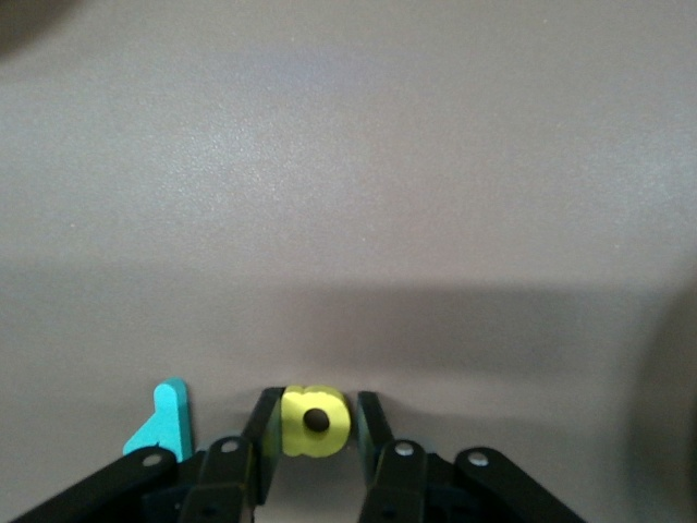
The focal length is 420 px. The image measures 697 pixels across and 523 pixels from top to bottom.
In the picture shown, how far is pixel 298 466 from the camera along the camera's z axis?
15.9 centimetres

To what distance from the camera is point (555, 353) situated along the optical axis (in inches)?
5.98

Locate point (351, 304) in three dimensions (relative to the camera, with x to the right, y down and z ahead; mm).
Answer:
(0, 15, 154)

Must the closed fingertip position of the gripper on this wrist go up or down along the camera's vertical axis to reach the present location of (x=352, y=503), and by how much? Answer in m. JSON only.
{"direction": "down", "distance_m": 0.031}

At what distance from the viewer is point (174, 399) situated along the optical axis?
0.150m

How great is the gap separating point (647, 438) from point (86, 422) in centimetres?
21.0

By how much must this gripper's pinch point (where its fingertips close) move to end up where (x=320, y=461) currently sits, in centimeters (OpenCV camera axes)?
(-0.1, 1.5, -0.6)

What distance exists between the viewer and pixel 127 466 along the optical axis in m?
0.107

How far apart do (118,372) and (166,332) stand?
0.97 inches

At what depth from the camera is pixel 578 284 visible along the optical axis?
15.0 cm

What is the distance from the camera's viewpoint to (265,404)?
0.474 feet

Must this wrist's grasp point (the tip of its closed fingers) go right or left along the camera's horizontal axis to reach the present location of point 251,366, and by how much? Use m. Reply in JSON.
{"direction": "left", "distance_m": 0.027}

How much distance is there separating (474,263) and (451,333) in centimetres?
2.7

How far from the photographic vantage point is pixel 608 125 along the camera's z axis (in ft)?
0.482

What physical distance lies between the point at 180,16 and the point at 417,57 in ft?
0.287

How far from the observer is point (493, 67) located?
148 mm

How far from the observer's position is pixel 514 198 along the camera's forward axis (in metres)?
0.150

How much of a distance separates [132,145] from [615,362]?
0.635 ft

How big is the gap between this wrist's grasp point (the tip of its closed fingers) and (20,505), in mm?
124

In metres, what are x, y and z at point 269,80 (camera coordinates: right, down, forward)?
(-0.030, -0.066, 0.152)

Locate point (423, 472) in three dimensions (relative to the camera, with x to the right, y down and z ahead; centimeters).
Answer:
(1.9, 5.5, 10.9)
